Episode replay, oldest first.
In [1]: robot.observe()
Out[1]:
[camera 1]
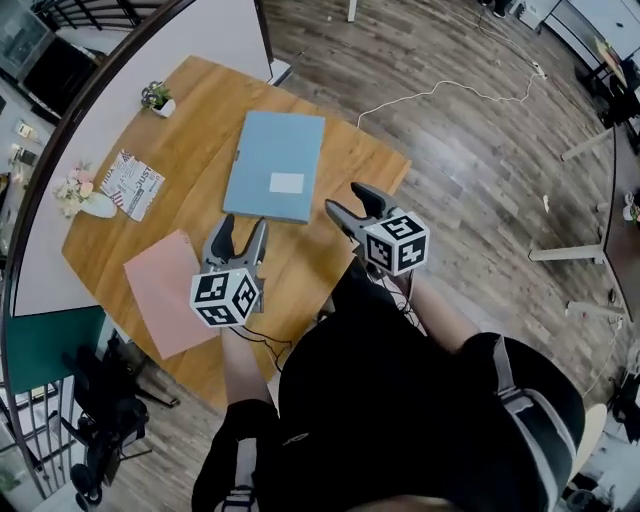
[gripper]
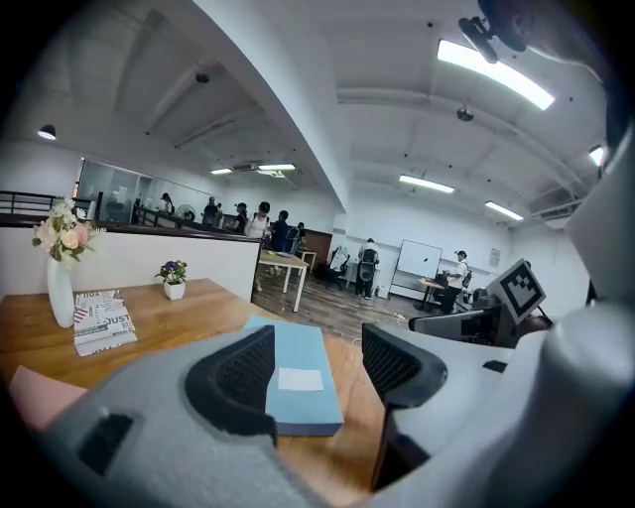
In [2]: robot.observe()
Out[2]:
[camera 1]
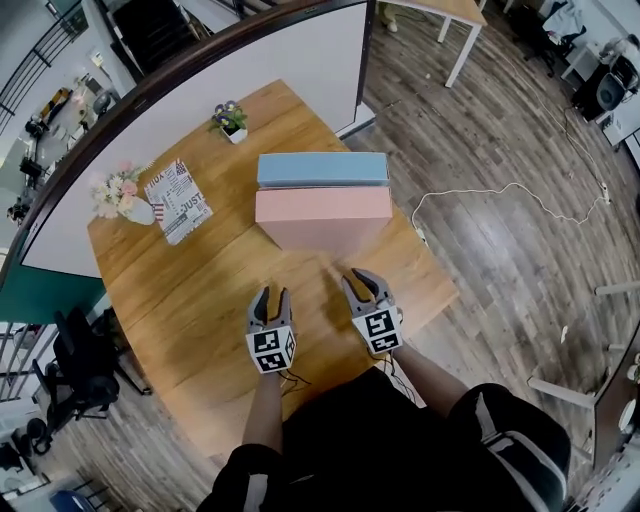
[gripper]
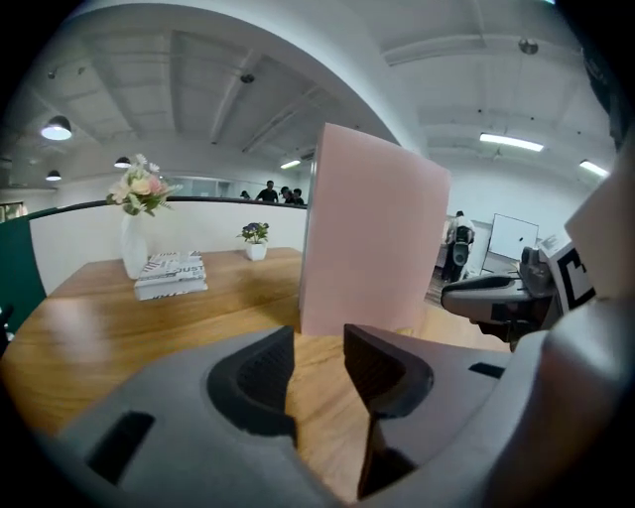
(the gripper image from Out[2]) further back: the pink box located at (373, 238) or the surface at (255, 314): surface at (255, 314)
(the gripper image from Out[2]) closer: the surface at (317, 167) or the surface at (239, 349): surface at (239, 349)
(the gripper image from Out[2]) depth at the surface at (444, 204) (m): 0.20
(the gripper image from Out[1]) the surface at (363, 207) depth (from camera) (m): 4.30
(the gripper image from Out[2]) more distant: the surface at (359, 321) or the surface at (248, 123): surface at (248, 123)
